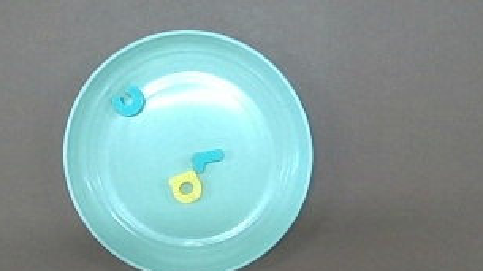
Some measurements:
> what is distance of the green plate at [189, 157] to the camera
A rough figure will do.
approx. 51 cm
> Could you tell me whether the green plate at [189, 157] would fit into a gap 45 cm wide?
yes
